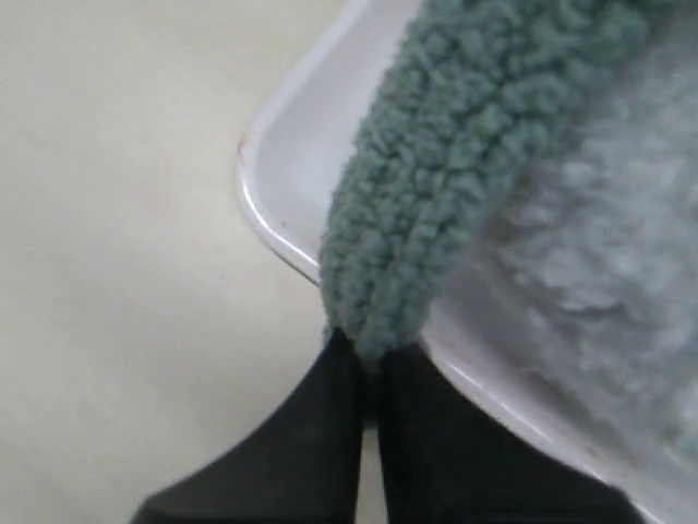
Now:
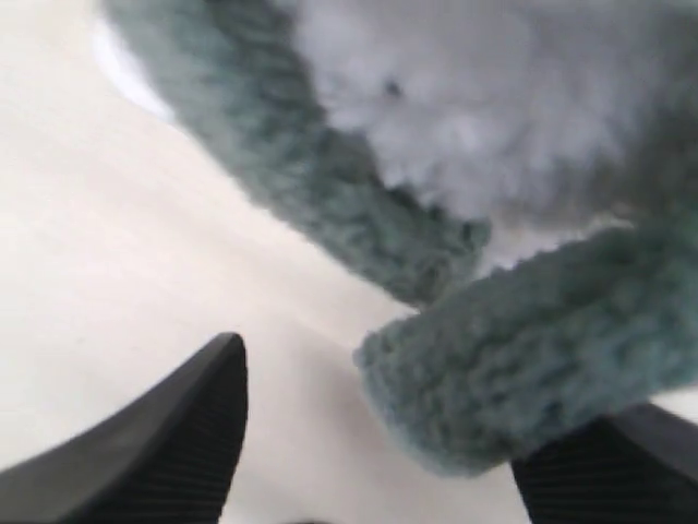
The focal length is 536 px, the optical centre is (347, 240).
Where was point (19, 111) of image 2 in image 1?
[84, 263]
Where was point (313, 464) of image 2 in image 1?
out of view
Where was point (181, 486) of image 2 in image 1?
on the gripper
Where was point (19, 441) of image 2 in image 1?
out of view
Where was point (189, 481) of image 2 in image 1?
on the gripper
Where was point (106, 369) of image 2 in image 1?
out of view
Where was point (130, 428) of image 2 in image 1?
on the gripper
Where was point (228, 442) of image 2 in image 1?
on the gripper
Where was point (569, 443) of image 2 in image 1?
on the gripper
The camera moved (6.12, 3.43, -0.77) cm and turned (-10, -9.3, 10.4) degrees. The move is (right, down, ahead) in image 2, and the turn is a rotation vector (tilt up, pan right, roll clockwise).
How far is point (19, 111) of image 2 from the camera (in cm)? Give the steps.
Same point in image 1: (84, 263)
Lens distortion: small
With the camera's turn undone = (84, 263) rotated by (10, 9.3, -10.4) degrees = (184, 208)
Shift in x = 184 - 19 = 165 px
Pixels from centre = 184 - 347 = -163 px
Depth = (focal length * move right - pixels from centre * move ahead) / shift = (536 * 6.12 - (-163) * (-0.77)) / 165 = (3280.32 - 125.51) / 165 = 3154.81 / 165 = 19.1 cm
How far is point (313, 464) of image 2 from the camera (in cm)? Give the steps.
Same point in image 1: out of view, so can't triangulate
Estimated depth ~ 16.6 cm
